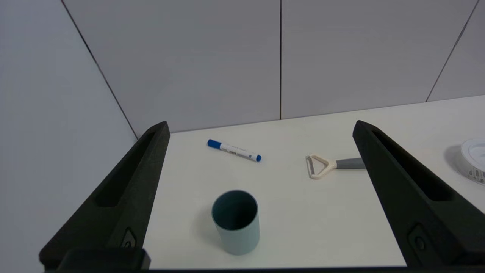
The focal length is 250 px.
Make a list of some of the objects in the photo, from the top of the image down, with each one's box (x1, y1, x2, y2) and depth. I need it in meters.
- blue whiteboard marker: [207, 139, 261, 162]; 0.587 m
- vegetable peeler: [306, 154, 366, 179]; 0.520 m
- teal cup: [212, 190, 260, 255]; 0.440 m

